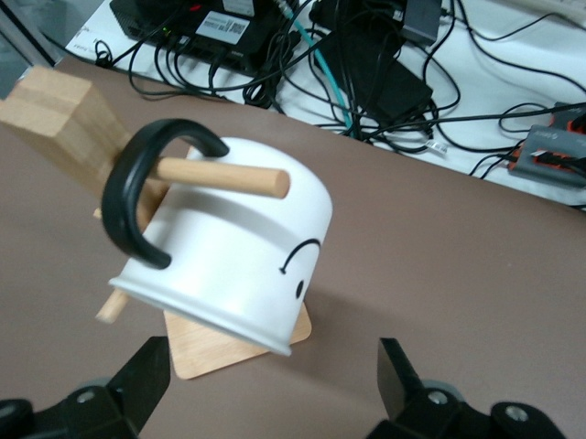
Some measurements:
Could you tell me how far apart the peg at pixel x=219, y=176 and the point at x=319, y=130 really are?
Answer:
About 0.416 meters.
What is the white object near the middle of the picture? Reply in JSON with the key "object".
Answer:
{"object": "mug"}
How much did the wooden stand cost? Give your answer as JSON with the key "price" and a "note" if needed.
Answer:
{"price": null, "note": "can't tell from the photo"}
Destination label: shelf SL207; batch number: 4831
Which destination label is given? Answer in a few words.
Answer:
Shelf SL207
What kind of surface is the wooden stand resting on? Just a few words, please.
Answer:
A plain brownish surface
